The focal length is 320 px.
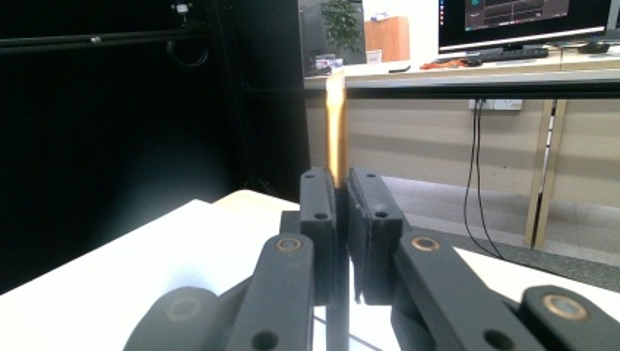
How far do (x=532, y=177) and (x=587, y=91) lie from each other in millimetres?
545

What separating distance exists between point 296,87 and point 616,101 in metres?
1.07

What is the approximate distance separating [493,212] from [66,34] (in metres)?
1.82

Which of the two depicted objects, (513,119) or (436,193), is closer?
(513,119)

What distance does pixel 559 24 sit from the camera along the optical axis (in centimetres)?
127.0

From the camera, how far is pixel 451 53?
1.55m

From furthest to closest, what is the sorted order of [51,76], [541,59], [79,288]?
[541,59] > [51,76] > [79,288]

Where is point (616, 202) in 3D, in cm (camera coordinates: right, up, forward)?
(103.9, -9.5, 107.0)

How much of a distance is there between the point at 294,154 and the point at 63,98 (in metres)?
0.83

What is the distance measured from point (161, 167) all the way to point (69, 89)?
1.344 ft

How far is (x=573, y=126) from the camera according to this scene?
1.06m

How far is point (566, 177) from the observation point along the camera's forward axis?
112.8 centimetres

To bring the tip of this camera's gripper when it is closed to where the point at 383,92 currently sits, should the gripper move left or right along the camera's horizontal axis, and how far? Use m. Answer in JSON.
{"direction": "right", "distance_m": 0.232}

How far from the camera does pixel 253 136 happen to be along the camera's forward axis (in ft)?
4.88

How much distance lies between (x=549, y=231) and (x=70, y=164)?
1.89m

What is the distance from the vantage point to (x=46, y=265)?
1.05 metres

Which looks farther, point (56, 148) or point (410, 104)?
point (410, 104)

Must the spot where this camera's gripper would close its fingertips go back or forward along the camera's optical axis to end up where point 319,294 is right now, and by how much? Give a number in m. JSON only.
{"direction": "back", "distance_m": 0.028}

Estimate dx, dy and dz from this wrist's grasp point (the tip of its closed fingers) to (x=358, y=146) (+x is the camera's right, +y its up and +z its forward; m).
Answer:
(0.238, 0.144, 1.475)

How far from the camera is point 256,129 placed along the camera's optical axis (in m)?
1.46

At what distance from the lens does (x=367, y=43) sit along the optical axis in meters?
4.35

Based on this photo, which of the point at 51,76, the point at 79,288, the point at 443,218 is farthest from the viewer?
the point at 443,218

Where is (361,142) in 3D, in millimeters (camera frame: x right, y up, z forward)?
(258, 157, 1566)

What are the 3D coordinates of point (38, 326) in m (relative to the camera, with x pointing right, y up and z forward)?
(-0.283, -0.159, 0.330)

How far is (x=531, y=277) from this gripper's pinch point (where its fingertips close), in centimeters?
32.5

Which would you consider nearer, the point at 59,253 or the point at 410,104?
the point at 59,253

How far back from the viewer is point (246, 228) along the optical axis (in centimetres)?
45.8
